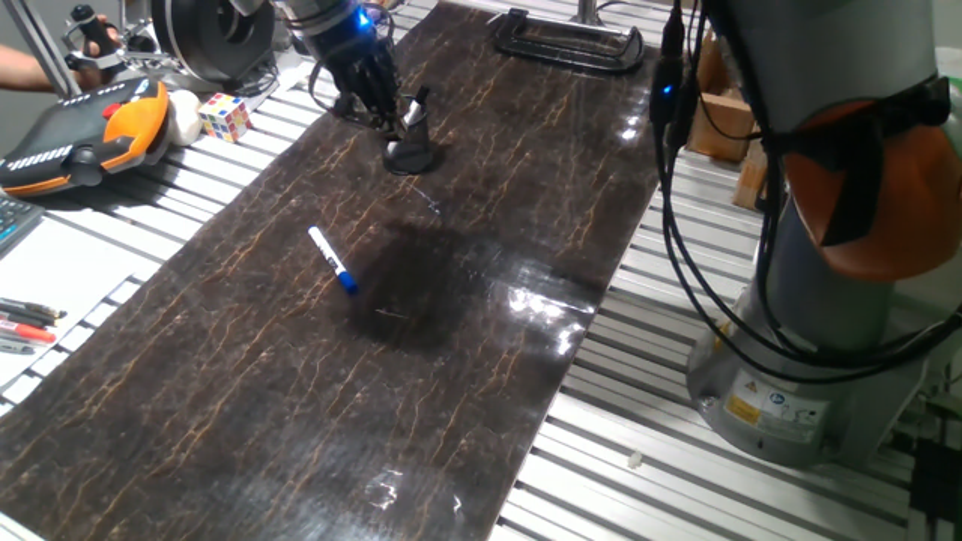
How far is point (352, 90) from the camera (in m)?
0.753
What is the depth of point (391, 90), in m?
0.815
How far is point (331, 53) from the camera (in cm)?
71.8
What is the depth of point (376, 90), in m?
0.779
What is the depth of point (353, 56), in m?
0.725
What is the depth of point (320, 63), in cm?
73.6
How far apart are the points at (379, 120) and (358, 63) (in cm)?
6.8
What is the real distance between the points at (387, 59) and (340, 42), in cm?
10.6
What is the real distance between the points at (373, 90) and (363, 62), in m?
0.032
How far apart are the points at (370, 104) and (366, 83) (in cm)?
3.1
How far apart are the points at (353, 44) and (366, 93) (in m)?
0.067
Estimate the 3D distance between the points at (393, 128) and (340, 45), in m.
0.133
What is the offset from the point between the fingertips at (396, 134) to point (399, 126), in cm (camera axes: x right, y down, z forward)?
0.4, -0.8, -0.5
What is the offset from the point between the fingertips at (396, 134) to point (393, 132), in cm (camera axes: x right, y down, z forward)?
-0.1, 0.2, -1.8
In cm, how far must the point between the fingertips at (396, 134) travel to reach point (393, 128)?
2.5
